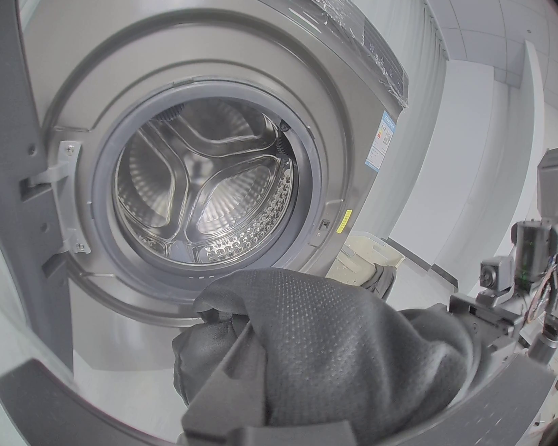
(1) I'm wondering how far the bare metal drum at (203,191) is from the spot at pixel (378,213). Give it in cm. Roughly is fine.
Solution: 177 centimeters
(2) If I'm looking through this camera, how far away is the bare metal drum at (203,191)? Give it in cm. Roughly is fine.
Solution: 46 centimeters
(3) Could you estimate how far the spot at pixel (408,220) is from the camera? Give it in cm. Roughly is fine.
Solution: 195 centimeters
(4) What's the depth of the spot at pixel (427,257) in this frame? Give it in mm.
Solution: 1792 millimeters
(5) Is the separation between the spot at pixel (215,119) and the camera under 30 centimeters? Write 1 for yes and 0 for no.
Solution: 0
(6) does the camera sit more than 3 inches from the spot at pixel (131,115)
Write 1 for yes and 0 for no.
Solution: 1
